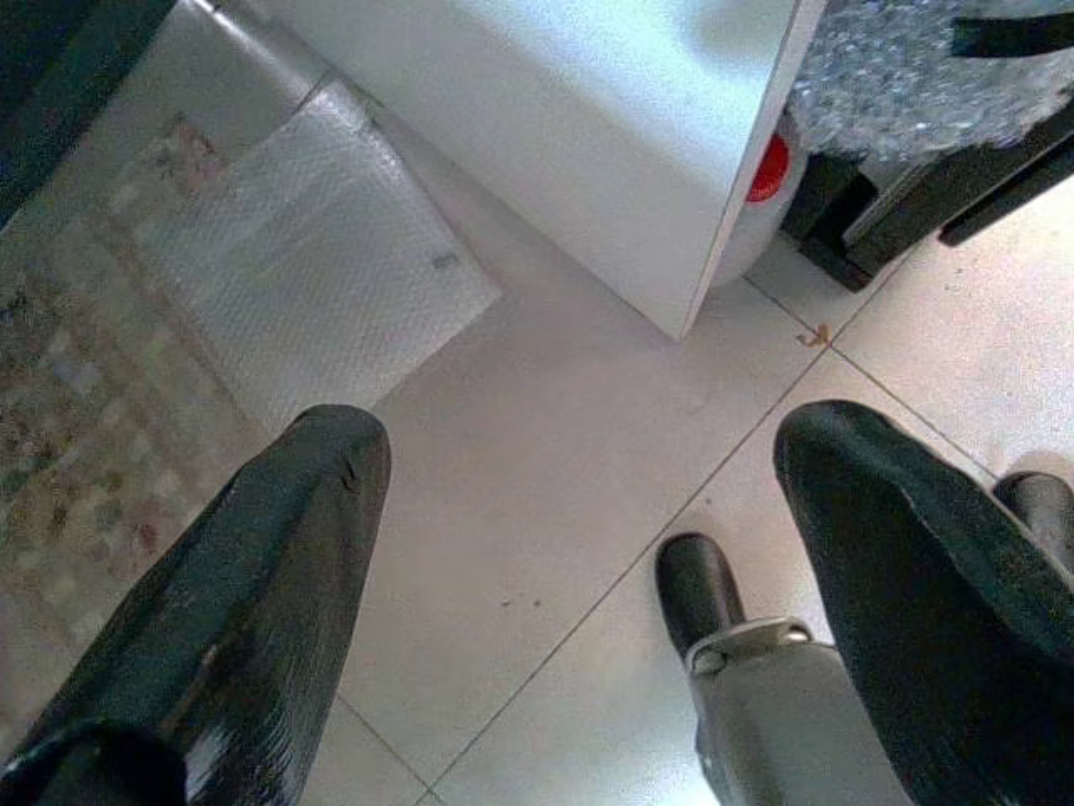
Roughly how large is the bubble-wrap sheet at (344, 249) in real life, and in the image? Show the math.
Physical span: about 28.4 cm
Endpoints: (208, 351), (422, 191)
Apparent span = sqrt((422 - 208)^2 + (351 - 191)^2) = 267 px
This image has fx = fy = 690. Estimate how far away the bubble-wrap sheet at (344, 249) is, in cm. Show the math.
Distance from the camera = focal length * physical span / apparent span = 690 * 28.4 / 267 = 73.4 cm
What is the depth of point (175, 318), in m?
0.734
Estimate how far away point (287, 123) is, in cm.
72.6
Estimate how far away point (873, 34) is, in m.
0.185
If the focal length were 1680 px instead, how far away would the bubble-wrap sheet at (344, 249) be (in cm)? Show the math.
Distance from the camera = focal length * physical span / apparent span = 1680 * 28.4 / 267 = 178.7 cm
